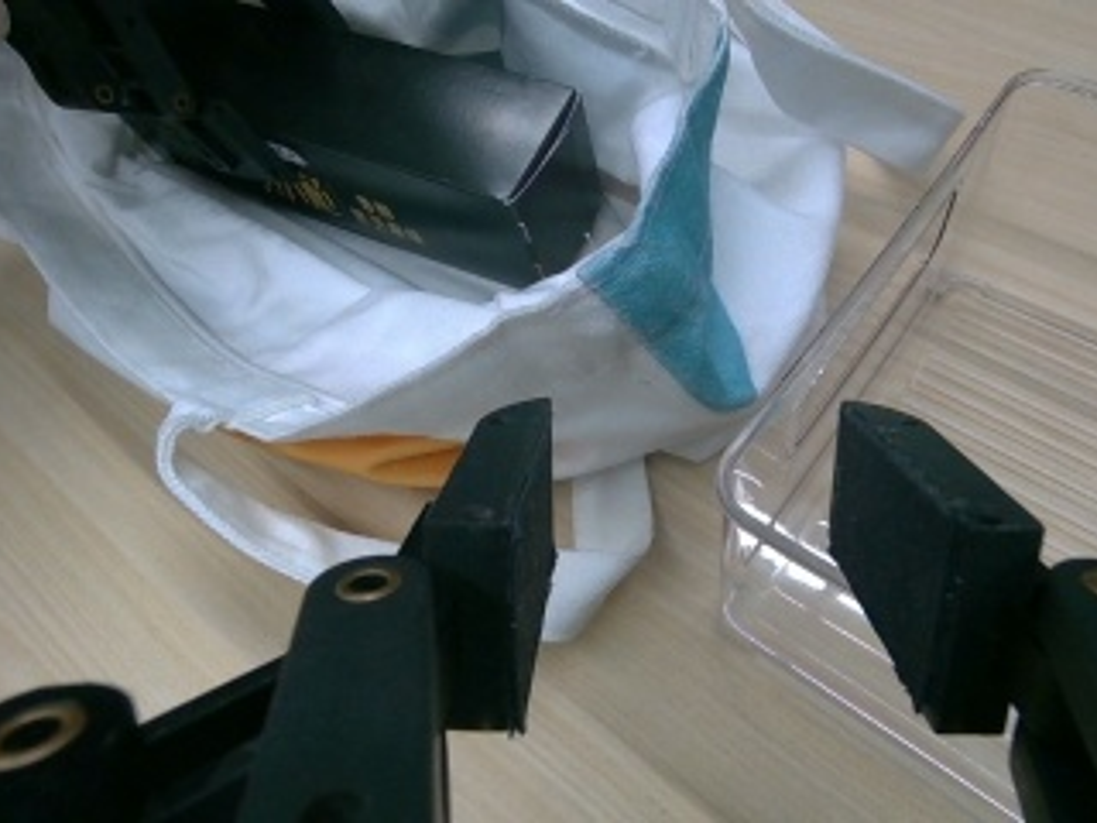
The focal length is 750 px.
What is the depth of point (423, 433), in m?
0.177
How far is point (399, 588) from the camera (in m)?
0.068
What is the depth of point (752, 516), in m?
0.135
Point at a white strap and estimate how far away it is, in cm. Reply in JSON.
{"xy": [845, 94], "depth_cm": 21.1}
